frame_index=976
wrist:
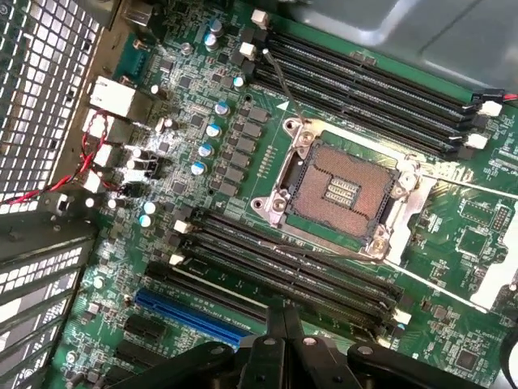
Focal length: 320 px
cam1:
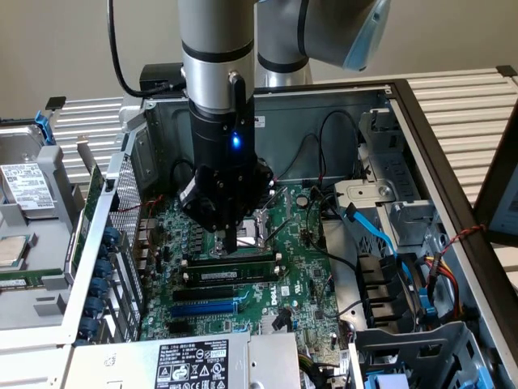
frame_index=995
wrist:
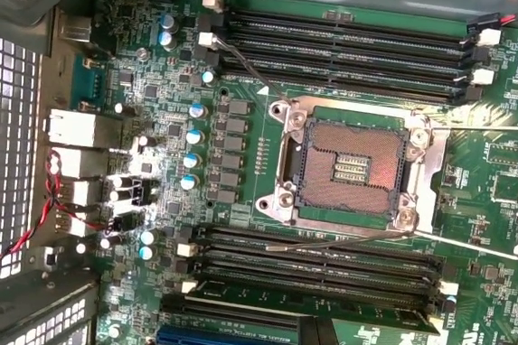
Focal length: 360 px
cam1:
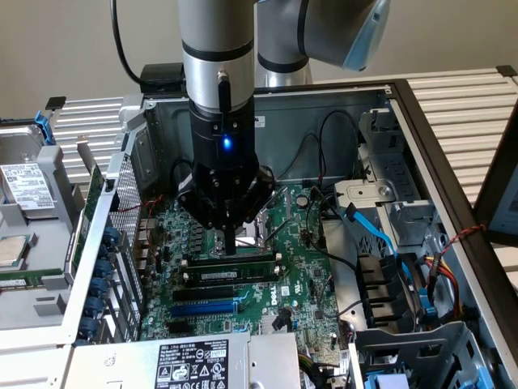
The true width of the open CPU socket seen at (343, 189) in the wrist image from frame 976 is 0.085 m.
